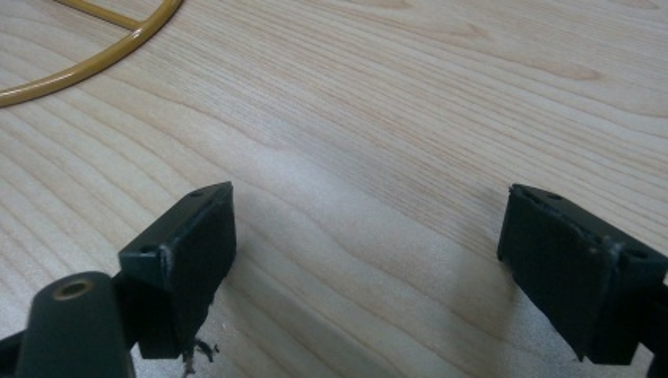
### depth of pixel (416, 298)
95 mm.

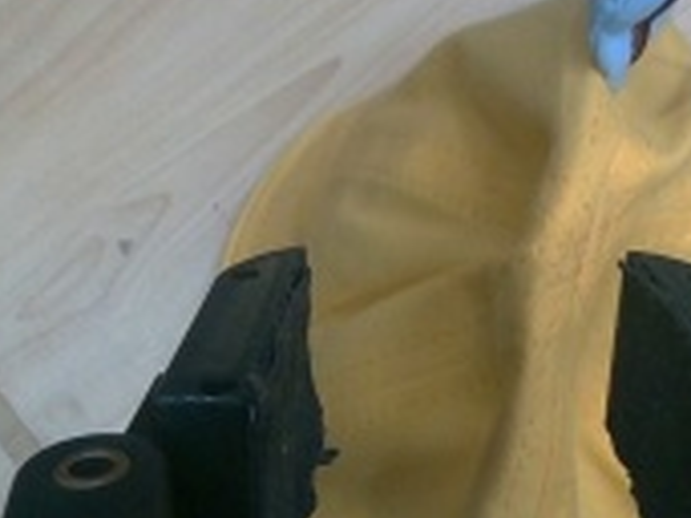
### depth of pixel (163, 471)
72 mm.

